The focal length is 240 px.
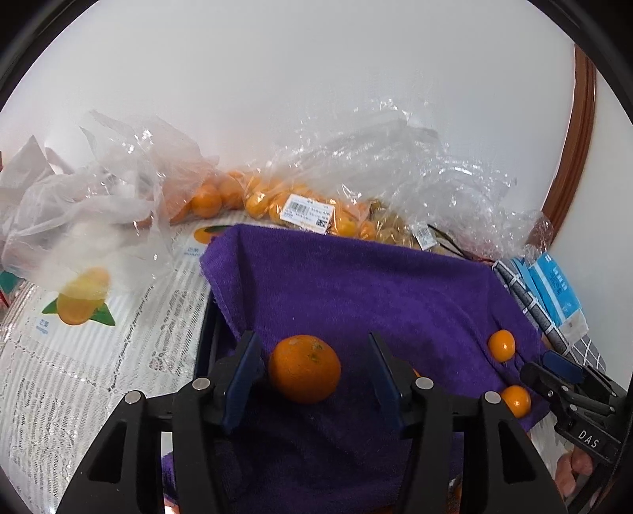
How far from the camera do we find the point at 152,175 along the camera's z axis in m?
0.132

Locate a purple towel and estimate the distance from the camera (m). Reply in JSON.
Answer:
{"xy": [376, 285], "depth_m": 0.238}

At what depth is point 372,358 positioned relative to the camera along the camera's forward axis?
0.103 metres

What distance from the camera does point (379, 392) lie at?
0.297 ft

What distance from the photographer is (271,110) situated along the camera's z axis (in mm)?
289

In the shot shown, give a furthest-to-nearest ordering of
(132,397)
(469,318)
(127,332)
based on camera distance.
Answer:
(469,318), (127,332), (132,397)

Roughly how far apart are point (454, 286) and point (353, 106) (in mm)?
288

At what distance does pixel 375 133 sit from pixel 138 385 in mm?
403

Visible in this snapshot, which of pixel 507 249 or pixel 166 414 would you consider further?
pixel 507 249

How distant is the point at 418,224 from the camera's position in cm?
30.3

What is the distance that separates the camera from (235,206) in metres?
0.297

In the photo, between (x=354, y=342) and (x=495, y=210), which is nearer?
(x=354, y=342)

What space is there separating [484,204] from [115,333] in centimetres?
55.4

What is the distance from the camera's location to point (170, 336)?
14.8 centimetres

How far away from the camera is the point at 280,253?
0.212m

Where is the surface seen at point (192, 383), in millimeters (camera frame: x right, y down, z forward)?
(-43, 39, 74)

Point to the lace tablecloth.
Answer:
[79,356]

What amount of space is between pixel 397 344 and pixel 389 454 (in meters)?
0.092

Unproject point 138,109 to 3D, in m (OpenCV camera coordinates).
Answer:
(-0.275, -0.262, 0.241)

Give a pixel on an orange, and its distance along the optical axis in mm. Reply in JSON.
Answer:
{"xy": [304, 369], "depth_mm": 121}
